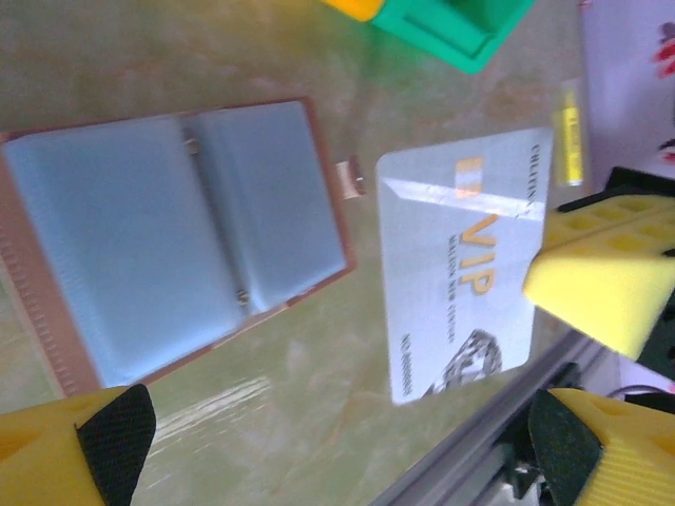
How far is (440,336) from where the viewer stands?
0.13 meters

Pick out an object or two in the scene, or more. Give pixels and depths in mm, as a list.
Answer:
- card holder [170, 233]: 169 mm
- pale card [454, 274]: 125 mm

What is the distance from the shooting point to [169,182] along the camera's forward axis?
0.553 ft

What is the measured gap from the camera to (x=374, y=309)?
0.27m

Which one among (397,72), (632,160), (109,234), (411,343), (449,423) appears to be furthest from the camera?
(632,160)

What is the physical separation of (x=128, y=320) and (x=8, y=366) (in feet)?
0.13

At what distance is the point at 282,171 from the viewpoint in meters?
0.21

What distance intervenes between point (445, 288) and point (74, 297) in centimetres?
12.9

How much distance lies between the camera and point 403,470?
0.938 feet

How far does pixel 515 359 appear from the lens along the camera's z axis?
0.14 metres

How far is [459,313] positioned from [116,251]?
12.5cm

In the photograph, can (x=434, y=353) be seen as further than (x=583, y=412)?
Yes

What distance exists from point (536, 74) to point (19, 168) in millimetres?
507

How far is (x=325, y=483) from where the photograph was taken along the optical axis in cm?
23.6

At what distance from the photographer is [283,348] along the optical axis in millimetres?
219

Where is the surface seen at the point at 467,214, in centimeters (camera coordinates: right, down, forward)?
(3.7, -1.1, 11.8)

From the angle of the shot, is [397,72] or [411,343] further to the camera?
[397,72]

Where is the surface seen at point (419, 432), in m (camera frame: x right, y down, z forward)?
(0.059, 0.131, 0.299)
